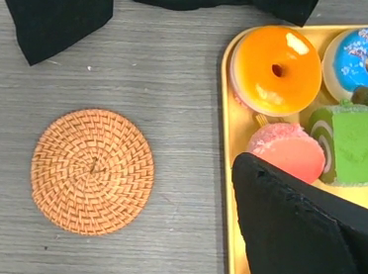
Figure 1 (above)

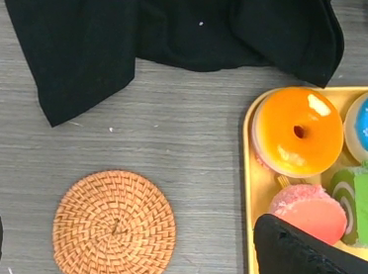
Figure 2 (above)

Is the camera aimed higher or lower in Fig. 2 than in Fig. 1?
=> Higher.
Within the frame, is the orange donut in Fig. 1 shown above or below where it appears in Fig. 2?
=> Above.
